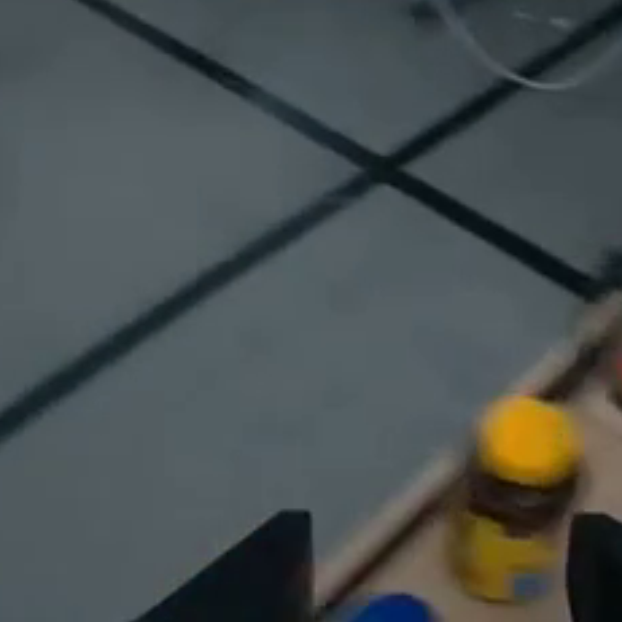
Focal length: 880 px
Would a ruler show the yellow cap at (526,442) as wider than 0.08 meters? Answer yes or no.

No

